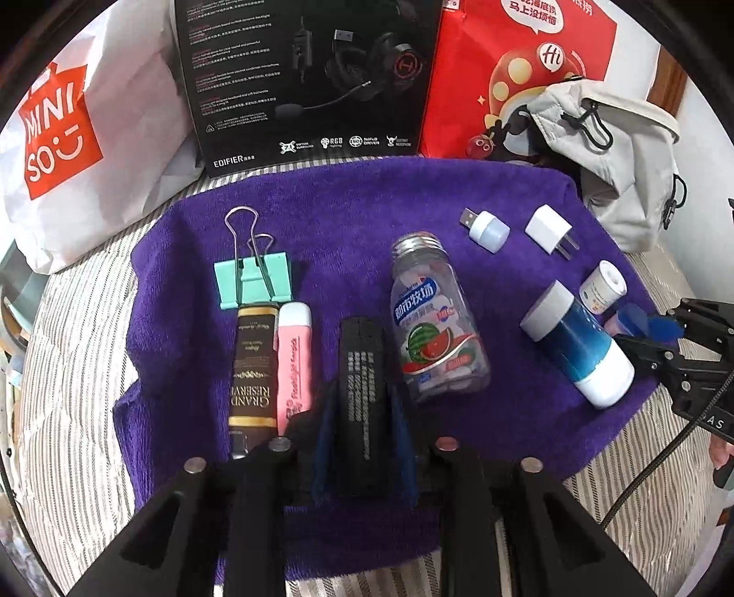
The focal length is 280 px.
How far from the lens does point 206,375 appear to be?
0.405 feet

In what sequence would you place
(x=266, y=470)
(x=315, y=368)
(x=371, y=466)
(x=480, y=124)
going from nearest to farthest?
(x=266, y=470) < (x=371, y=466) < (x=315, y=368) < (x=480, y=124)

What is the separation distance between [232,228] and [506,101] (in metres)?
0.261

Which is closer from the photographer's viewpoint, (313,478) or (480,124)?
(313,478)

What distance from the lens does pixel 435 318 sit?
0.113 meters

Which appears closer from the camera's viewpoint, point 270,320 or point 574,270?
point 270,320

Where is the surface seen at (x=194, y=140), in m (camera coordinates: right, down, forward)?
(-0.155, -0.163, 0.186)

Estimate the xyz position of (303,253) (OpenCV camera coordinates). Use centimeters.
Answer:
(-3.6, -4.0, 16.8)

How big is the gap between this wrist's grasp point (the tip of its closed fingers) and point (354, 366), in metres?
0.018

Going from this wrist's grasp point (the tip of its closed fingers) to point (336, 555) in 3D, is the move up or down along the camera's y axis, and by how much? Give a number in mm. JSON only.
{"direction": "down", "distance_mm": 69}

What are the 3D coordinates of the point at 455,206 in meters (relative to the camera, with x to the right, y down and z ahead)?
(0.072, -0.087, 0.199)

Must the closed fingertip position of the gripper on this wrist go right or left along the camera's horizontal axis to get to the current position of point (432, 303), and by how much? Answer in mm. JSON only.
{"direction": "right", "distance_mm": 30}

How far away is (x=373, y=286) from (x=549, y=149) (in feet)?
0.898

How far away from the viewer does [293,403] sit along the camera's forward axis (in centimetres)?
11.3

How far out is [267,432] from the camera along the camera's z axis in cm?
10.8

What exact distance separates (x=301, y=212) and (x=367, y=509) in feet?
0.572

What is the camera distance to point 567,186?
0.191m

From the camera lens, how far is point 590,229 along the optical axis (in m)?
0.179

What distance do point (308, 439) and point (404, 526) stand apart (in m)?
0.065

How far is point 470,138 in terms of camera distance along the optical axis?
0.715ft

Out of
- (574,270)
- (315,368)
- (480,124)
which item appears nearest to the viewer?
(315,368)

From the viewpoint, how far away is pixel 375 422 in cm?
10.6

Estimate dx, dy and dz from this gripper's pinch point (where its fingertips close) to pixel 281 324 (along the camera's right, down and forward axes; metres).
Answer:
(-0.039, -0.032, 0.001)

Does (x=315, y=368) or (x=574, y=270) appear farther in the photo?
(x=574, y=270)

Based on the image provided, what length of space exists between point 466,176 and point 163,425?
0.248 m

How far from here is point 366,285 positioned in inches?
6.25

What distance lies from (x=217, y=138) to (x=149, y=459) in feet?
0.802
